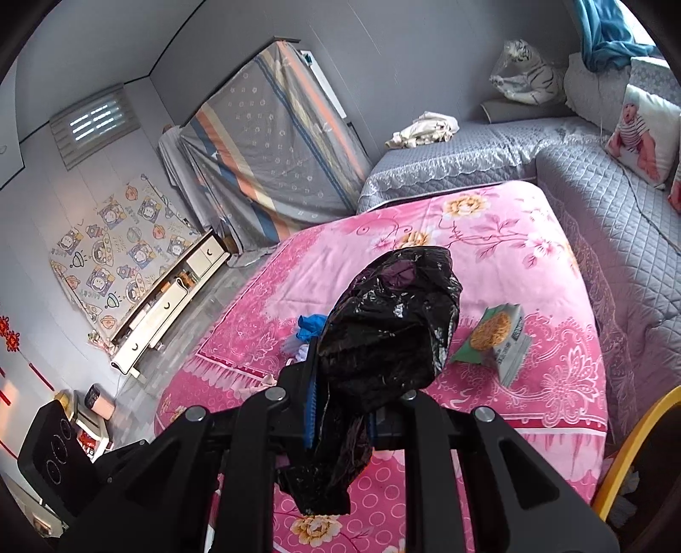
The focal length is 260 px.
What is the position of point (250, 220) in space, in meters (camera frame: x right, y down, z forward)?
(-0.919, -0.564, 2.513)

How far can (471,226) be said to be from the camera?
41.2 centimetres

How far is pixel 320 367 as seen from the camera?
92mm

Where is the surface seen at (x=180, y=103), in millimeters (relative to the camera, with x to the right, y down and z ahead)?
(-1999, -2163, 2263)

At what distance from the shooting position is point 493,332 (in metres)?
0.213

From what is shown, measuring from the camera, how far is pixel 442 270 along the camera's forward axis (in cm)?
9.6

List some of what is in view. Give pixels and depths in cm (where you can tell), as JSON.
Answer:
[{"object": "low white cabinet", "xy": [166, 302], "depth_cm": 228.9}, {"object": "crumpled black plastic bag", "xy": [392, 332], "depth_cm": 7.9}, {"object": "grey quilted sofa", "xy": [596, 204]}]

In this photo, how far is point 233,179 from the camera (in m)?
2.239

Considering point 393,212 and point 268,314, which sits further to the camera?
point 393,212

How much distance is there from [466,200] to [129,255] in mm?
2933

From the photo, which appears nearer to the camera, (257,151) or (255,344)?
(255,344)

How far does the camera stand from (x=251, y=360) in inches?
16.42

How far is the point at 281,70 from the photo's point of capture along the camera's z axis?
140.3cm

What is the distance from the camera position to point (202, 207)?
8.817 ft

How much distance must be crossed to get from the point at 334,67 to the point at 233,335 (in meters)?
2.236

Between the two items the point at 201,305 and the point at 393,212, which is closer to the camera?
the point at 393,212

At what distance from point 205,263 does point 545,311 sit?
3.095 m

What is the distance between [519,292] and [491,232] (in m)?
0.143
